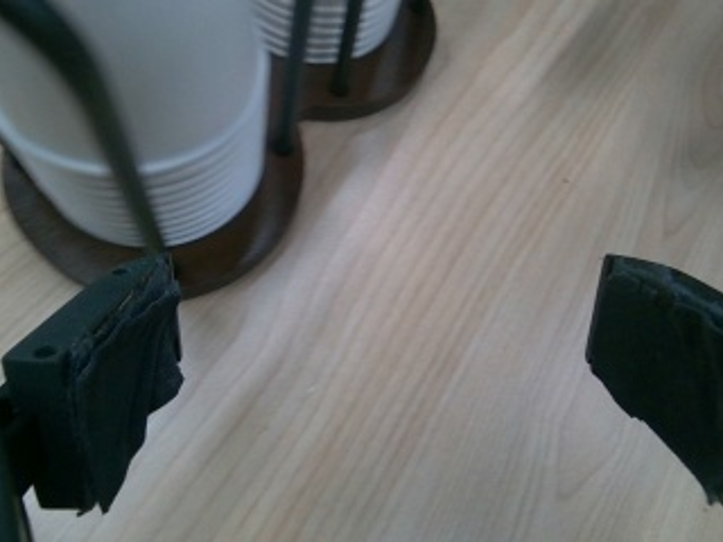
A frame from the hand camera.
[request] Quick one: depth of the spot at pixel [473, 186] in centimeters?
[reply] 21.4
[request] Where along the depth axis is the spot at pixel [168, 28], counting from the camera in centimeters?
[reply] 9.4
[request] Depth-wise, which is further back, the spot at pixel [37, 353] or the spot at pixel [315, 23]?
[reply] spot at pixel [315, 23]
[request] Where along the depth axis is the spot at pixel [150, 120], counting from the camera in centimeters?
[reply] 10.9
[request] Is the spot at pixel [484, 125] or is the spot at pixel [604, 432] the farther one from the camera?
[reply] spot at pixel [484, 125]
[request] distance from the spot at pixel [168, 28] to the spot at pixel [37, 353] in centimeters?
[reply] 6.8
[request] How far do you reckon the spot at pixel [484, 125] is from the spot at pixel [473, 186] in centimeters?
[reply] 3.4
